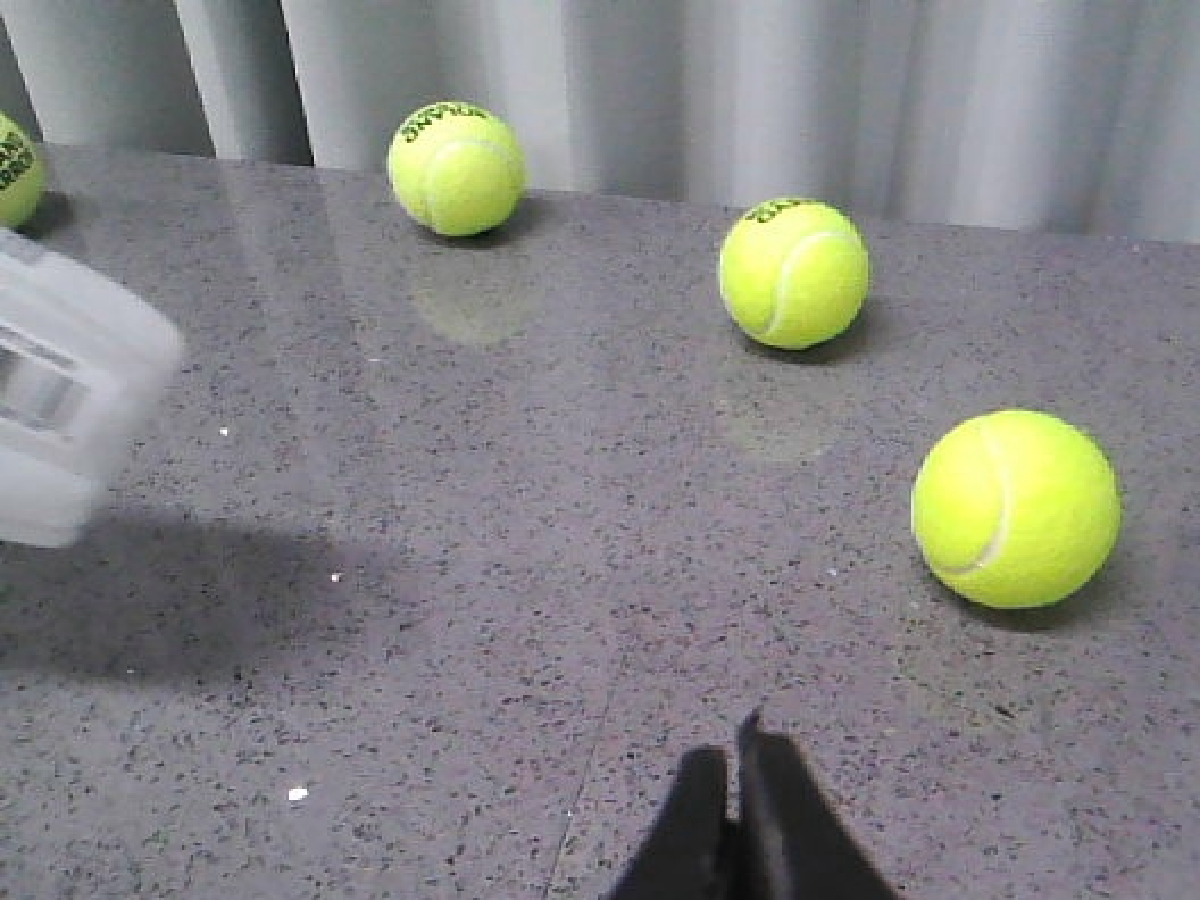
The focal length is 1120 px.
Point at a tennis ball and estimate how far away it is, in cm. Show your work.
Position in the image: (1017, 505)
Edge pixels: (912, 509), (1119, 509)
Span in pixels = 1119 - 912 = 207 px
Physical span: about 6.6 cm
Depth = focal length * physical span / span in pixels = 1120 * 6.6 / 207 = 35.7 cm
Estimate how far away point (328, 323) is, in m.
0.531
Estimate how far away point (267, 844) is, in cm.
30.9
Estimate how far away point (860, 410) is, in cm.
48.6
